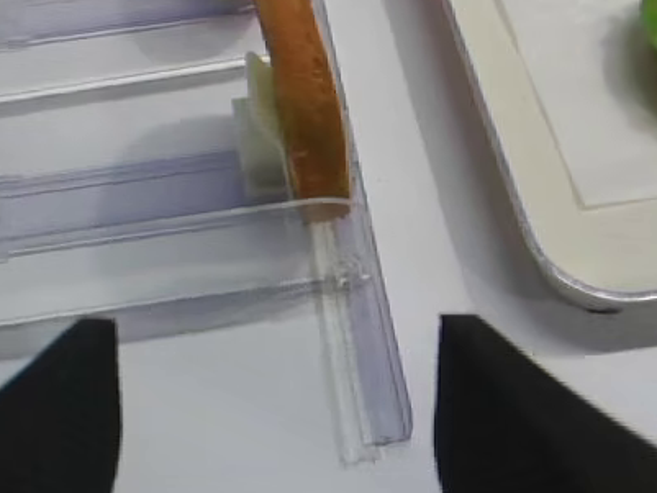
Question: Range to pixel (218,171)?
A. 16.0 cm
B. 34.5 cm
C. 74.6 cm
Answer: B. 34.5 cm

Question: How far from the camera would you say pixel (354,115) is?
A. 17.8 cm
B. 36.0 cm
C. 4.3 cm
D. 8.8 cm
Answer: B. 36.0 cm

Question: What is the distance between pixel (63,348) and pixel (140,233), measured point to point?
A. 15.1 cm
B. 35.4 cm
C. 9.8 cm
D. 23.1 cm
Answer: D. 23.1 cm

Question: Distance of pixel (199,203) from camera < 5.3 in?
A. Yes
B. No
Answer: B. No

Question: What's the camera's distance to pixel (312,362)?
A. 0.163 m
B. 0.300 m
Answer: B. 0.300 m

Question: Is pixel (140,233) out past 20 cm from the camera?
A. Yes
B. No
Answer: A. Yes

